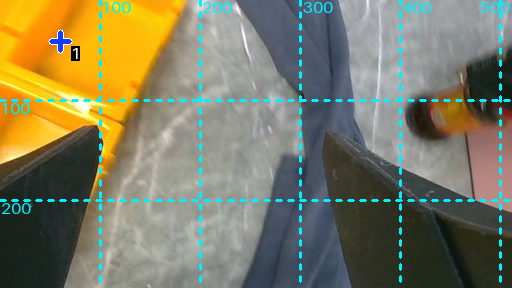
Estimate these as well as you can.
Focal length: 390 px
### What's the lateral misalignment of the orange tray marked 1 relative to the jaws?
17.8 centimetres left

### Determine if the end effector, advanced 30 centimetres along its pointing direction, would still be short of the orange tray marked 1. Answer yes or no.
no

